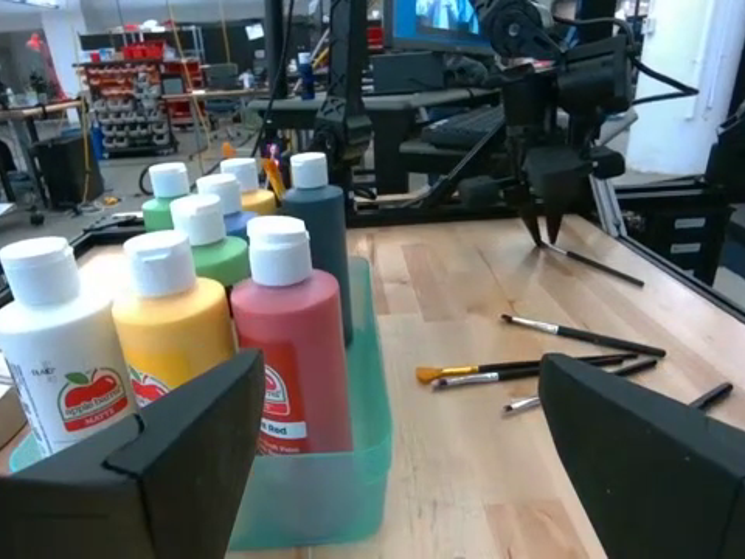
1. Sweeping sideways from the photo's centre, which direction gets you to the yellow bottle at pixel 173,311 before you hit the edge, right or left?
left
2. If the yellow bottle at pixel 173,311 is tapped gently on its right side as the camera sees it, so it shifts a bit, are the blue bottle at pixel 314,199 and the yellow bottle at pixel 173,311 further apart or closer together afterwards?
further apart
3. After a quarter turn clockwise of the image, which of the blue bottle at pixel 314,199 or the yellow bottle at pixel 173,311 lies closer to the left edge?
the yellow bottle
